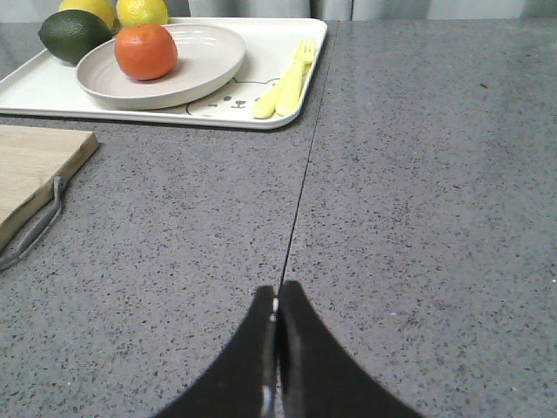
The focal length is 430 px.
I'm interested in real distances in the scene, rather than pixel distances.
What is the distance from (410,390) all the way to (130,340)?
0.168 meters

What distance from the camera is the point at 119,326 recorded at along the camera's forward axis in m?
0.278

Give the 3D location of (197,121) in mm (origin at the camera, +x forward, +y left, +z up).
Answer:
(436, 80, 79)

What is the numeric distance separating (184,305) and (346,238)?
125 millimetres

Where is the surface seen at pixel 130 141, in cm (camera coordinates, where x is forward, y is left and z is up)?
(43.6, 14.8, 5.8)

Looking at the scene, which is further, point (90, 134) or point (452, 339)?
point (90, 134)

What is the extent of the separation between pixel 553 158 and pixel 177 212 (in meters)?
0.321

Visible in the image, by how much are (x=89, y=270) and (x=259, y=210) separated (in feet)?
0.440

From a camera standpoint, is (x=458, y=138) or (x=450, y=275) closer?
(x=450, y=275)

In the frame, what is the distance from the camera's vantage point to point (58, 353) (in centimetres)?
26.7

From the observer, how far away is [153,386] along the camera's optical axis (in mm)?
247

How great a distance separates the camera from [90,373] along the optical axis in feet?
0.840

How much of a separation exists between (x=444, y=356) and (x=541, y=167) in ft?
0.675

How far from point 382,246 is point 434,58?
1.029 feet

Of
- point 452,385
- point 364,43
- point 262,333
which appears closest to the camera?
point 262,333

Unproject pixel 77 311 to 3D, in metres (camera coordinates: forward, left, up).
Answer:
(0.288, 0.132, -0.075)

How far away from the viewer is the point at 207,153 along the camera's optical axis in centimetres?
41.1

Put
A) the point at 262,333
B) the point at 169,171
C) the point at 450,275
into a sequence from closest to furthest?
the point at 262,333
the point at 450,275
the point at 169,171

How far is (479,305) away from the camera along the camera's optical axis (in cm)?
27.0

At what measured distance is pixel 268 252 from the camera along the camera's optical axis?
1.027 feet

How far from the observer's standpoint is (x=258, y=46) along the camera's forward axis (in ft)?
1.896

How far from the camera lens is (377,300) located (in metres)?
0.278
